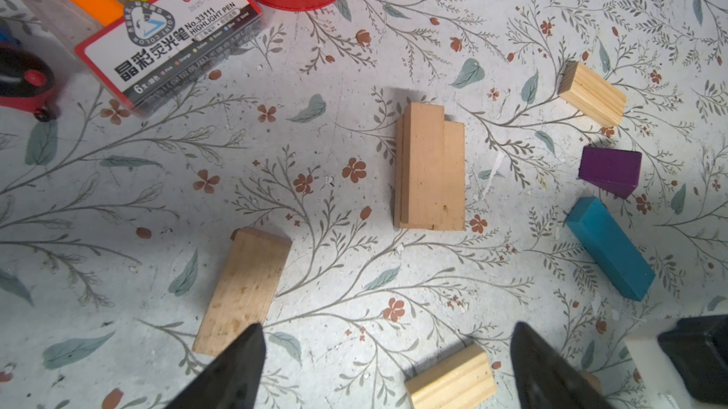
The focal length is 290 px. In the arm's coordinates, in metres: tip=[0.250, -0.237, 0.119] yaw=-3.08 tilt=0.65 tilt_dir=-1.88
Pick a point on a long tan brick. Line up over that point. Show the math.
Long tan brick: pixel (241, 291)
Where the gripper would land: (341, 277)
Gap right in the image ≈ -0.057 m
Gap up in the image ≈ 0.002 m
Image right, in the arm's axes = (cos(yaw), sin(yaw)) = (cos(-3.08), sin(-3.08)) = (-0.998, -0.062)
Image up, in the arm's axes = (-sin(yaw), cos(yaw)) = (0.062, -0.998)
Move = gap right × image right + gap up × image up = -0.057 × (-0.998, -0.062) + 0.002 × (0.062, -0.998) = (0.057, 0.002) m
Goal = tip + move = (0.250, -0.237) + (0.057, 0.002) = (0.307, -0.235) m
Length of the move = √(0.057² + 0.002²) = 0.057 m
Lined up before the move (within 0.02 m)? 0.057 ≥ 0.02, so no
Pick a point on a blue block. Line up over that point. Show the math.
Blue block: pixel (611, 246)
Where the gripper would land: (341, 277)
Gap right in the image ≈ 0.223 m
Gap up in the image ≈ 0.013 m
Image right, in the arm's axes = (cos(yaw), sin(yaw)) = (cos(-3.08), sin(-3.08)) = (-0.998, -0.062)
Image up, in the arm's axes = (-sin(yaw), cos(yaw)) = (0.062, -0.998)
Move = gap right × image right + gap up × image up = 0.223 × (-0.998, -0.062) + 0.013 × (0.062, -0.998) = (-0.222, -0.027) m
Goal = tip + move = (0.250, -0.237) + (-0.222, -0.027) = (0.028, -0.264) m
Length of the move = √((-0.222)² + (-0.027)²) = 0.224 m
Lined up before the move (within 0.02 m)? 0.224 ≥ 0.02, so no
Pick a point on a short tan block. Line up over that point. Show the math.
Short tan block: pixel (592, 93)
Where the gripper would land: (341, 277)
Gap right in the image ≈ 0.216 m
Gap up in the image ≈ 0.137 m
Image right, in the arm's axes = (cos(yaw), sin(yaw)) = (cos(-3.08), sin(-3.08)) = (-0.998, -0.062)
Image up, in the arm's axes = (-sin(yaw), cos(yaw)) = (0.062, -0.998)
Move = gap right × image right + gap up × image up = 0.216 × (-0.998, -0.062) + 0.137 × (0.062, -0.998) = (-0.207, -0.150) m
Goal = tip + move = (0.250, -0.237) + (-0.207, -0.150) = (0.043, -0.387) m
Length of the move = √((-0.207)² + (-0.150)²) = 0.256 m
Lined up before the move (within 0.02 m)? 0.256 ≥ 0.02, so no
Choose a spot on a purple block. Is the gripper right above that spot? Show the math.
Purple block: pixel (611, 171)
Where the gripper would land: (341, 277)
Gap right in the image ≈ 0.227 m
Gap up in the image ≈ 0.072 m
Image right, in the arm's axes = (cos(yaw), sin(yaw)) = (cos(-3.08), sin(-3.08)) = (-0.998, -0.062)
Image up, in the arm's axes = (-sin(yaw), cos(yaw)) = (0.062, -0.998)
Move = gap right × image right + gap up × image up = 0.227 × (-0.998, -0.062) + 0.072 × (0.062, -0.998) = (-0.222, -0.086) m
Goal = tip + move = (0.250, -0.237) + (-0.222, -0.086) = (0.028, -0.323) m
Length of the move = √((-0.222)² + (-0.086)²) = 0.238 m
Lined up (within 0.02 m)? 0.238 ≥ 0.02, so no
